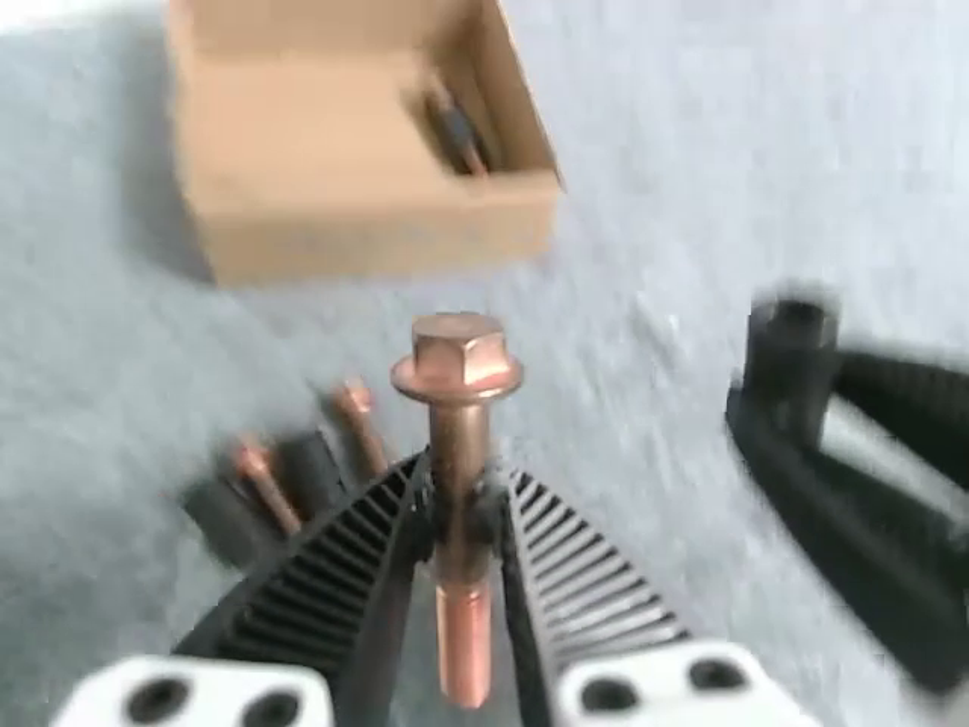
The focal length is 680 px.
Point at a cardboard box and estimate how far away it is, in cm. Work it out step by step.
Position in the image: (347, 196)
Opposite edges: (175, 145), (541, 126)
Size in pixels = sqrt((541 - 175)**2 + (145 - 126)**2) = 366 px
True size ~ 15.5 cm
Distance from the camera = focal length * true size / size in pixels = 680 * 15.5 / 366 = 28.8 cm
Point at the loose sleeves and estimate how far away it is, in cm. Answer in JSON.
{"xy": [286, 485], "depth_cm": 26.0}
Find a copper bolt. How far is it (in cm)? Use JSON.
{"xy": [456, 439], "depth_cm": 11.2}
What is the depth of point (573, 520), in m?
0.10
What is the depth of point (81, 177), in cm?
31.6
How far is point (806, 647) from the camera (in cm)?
26.4
